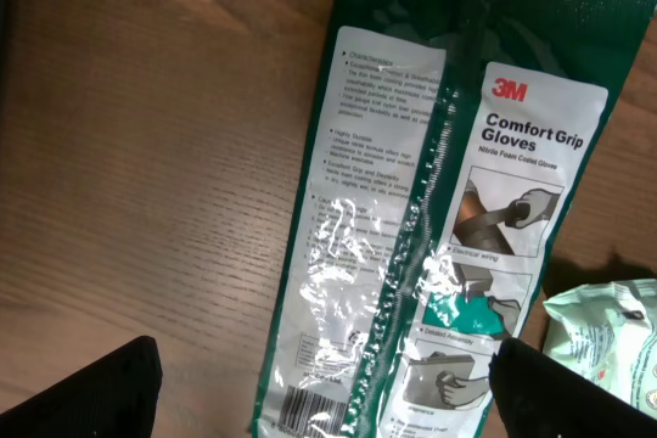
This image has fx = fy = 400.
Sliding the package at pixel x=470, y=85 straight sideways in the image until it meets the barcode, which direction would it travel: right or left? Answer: Left.
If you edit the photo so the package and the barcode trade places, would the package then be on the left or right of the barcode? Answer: Left.
